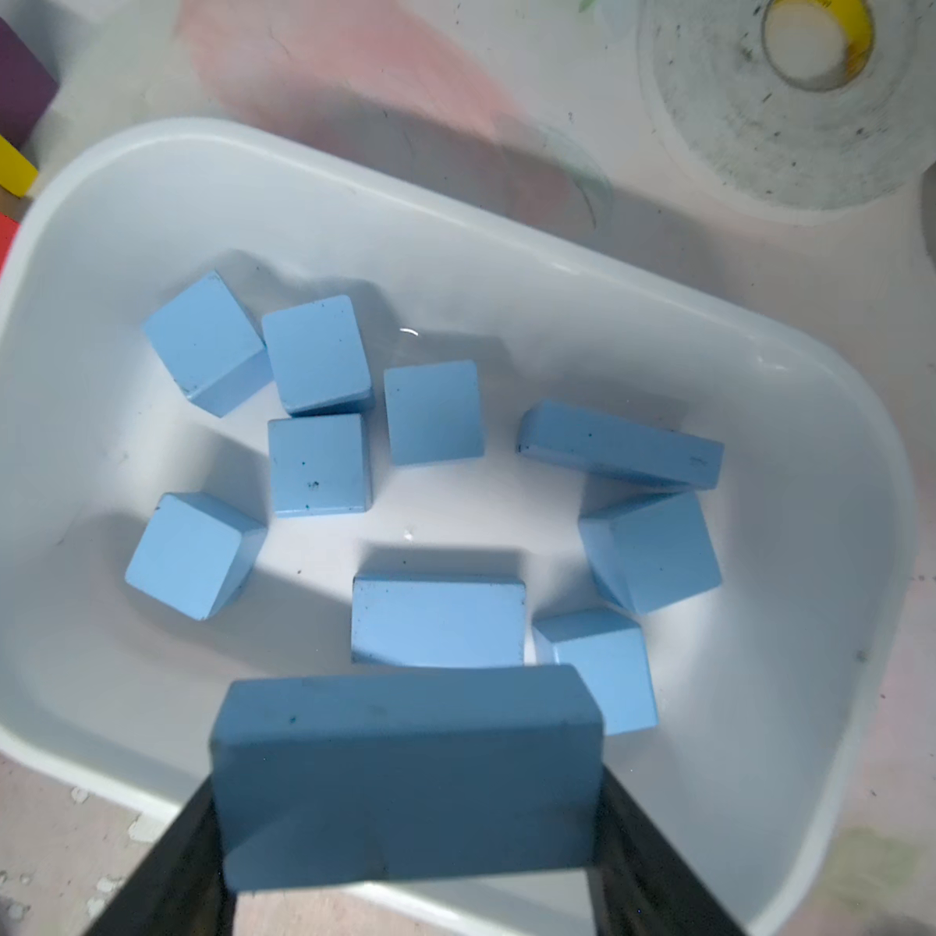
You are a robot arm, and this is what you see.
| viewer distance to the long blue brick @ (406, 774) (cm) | 7.7 |
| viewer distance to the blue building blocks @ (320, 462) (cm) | 16.8 |
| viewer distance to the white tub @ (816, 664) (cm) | 14.8 |
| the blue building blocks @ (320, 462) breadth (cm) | 3.1 |
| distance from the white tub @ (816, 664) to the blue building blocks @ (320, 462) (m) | 0.153 |
